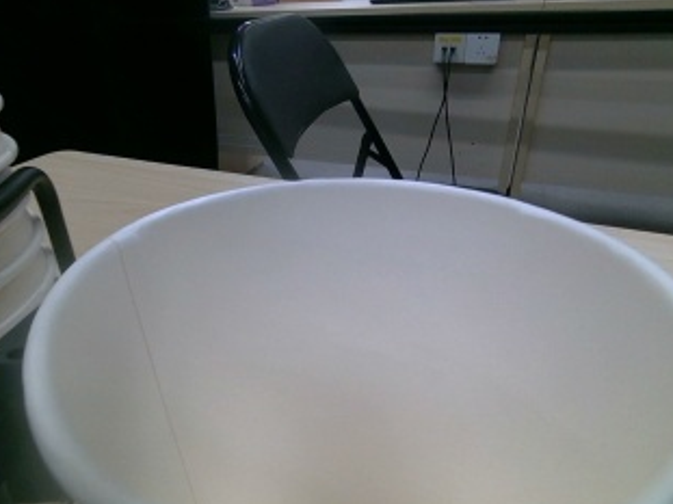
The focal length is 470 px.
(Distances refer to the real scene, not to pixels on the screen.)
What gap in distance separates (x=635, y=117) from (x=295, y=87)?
0.994 meters

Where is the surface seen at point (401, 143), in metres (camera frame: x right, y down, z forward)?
(0.204, -0.348, 1.544)

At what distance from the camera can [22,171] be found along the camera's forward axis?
0.128 meters

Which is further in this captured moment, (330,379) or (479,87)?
(479,87)

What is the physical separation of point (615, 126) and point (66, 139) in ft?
4.533

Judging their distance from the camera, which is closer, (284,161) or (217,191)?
(217,191)

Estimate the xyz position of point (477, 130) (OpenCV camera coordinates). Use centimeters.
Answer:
(41.4, -36.2, 145.1)

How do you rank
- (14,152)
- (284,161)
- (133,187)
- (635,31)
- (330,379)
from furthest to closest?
(635,31) → (284,161) → (133,187) → (14,152) → (330,379)

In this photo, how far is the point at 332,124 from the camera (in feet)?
5.275

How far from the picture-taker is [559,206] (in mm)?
1460

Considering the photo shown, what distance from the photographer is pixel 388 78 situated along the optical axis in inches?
57.58

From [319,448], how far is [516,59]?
56.08 inches

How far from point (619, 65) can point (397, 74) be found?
1.857 ft

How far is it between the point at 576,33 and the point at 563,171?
0.395 m

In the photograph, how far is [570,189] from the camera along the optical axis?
4.740 ft

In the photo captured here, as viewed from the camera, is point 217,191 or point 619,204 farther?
point 619,204

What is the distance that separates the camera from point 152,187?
1.471ft

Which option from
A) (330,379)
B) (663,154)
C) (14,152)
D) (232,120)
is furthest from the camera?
(232,120)

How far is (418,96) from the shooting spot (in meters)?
1.453

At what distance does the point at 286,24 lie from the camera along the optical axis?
0.808m

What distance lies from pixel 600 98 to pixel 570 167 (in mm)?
198

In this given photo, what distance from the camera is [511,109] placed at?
1.390m

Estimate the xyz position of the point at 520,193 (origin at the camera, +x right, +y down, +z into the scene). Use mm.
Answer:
(553, -178, 1491)
